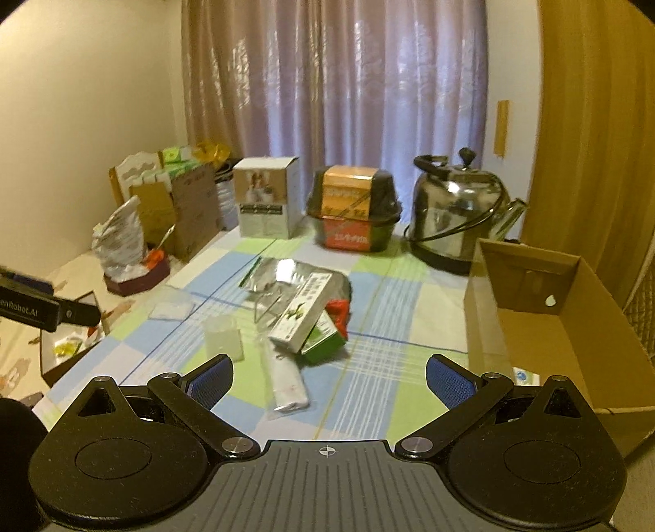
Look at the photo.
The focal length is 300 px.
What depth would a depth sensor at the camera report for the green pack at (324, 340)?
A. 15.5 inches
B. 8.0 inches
A.
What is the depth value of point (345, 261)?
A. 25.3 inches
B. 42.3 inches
A.
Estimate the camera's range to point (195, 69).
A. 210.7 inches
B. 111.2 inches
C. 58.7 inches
C.
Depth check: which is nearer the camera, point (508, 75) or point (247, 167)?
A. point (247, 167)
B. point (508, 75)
A.
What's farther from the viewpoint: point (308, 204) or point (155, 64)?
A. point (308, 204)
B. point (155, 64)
B.
